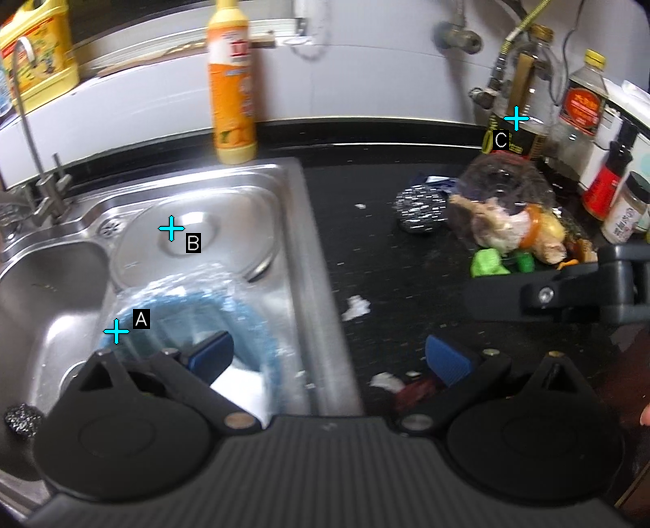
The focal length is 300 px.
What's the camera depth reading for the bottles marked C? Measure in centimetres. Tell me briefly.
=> Around 34.4 centimetres.
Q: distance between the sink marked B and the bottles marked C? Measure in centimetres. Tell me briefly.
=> Just about 49.3 centimetres.
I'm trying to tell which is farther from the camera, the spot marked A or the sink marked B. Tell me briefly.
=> Farther: the sink marked B
